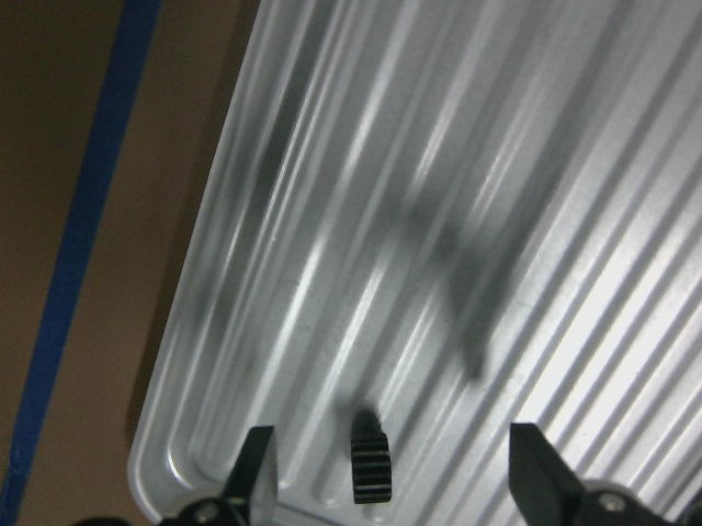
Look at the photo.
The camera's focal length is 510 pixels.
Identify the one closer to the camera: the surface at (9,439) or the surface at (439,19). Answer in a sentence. The nearer one is the surface at (439,19).
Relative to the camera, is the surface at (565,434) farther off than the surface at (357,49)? yes
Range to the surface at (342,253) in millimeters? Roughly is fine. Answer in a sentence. The depth is 157 mm.
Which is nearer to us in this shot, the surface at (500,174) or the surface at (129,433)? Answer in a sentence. It's the surface at (500,174).
